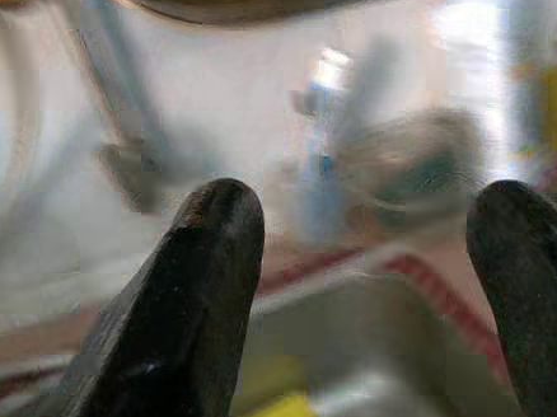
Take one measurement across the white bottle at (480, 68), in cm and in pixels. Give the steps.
Actual size ≈ 8.1 cm
Edge pixels: (448, 70), (537, 65)
Apparent size = √((537 − 448)² + (70 − 65)²) = 89 px
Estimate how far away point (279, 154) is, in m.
0.502
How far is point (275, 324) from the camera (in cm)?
45.3
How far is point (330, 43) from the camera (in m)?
0.482
